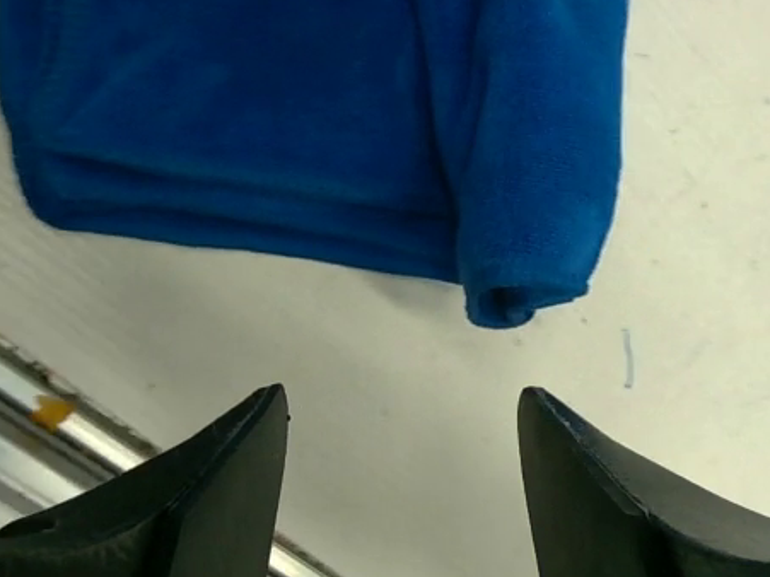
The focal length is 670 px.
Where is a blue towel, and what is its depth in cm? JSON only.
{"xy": [344, 82], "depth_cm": 20.2}
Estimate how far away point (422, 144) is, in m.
0.210
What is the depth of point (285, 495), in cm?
24.0
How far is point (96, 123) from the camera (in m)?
0.192
